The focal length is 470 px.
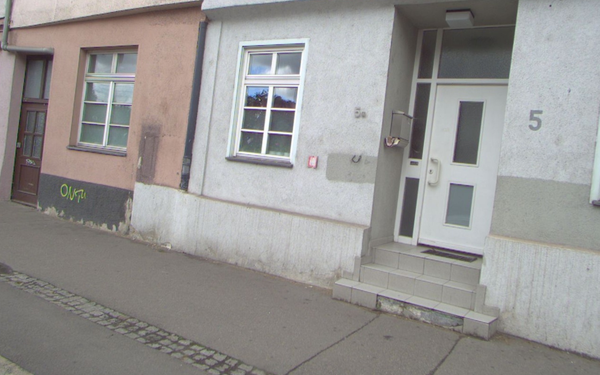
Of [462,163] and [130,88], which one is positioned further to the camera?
[130,88]

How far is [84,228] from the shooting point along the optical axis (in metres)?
8.11

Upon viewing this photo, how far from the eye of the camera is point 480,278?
5072mm

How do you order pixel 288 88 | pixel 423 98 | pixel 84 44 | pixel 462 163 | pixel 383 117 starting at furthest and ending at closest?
1. pixel 84 44
2. pixel 423 98
3. pixel 288 88
4. pixel 462 163
5. pixel 383 117

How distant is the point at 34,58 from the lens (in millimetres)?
9721

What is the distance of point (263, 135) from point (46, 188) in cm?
498

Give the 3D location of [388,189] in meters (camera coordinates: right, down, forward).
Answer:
(1.14, 0.02, 5.99)

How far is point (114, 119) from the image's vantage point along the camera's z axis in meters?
8.33

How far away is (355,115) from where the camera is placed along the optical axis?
5812 mm

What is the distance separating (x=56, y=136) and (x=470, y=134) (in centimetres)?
750

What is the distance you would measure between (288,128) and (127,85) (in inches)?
129

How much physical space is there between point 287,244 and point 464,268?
217 cm

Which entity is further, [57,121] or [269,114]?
[57,121]

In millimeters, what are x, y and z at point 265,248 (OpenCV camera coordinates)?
(-462, 781, 6251)

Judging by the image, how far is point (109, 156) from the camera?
26.5 feet

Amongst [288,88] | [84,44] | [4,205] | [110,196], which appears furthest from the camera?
[4,205]

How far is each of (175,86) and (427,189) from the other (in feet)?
13.6

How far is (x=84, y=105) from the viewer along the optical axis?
28.8 feet

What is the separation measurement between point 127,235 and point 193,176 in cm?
164

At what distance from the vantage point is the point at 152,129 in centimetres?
754

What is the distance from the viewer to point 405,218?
647 cm

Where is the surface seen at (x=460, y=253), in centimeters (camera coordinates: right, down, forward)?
(205, 80, 596)

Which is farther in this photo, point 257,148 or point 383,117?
point 257,148
